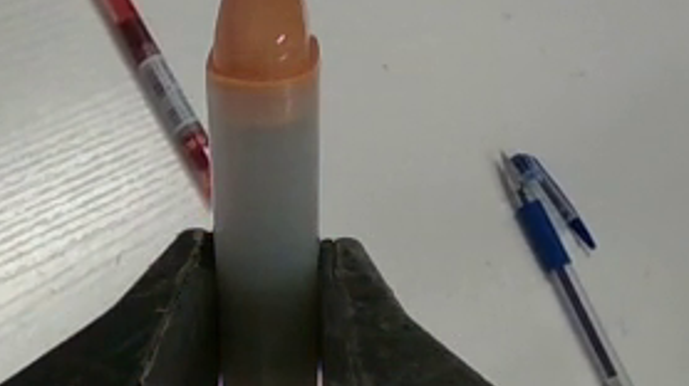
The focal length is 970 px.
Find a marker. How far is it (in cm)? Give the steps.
Location: (266, 53)
Edges: (214, 202), (315, 202)
Apparent size = 315 − 214 = 101 px
Physical size ≈ 1.3 cm
Distance = focal length × physical size / apparent size = 970 × 1.3 / 101 = 12.5 cm
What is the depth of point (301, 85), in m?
0.12
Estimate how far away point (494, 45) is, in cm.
44.0
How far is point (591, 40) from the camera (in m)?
0.47
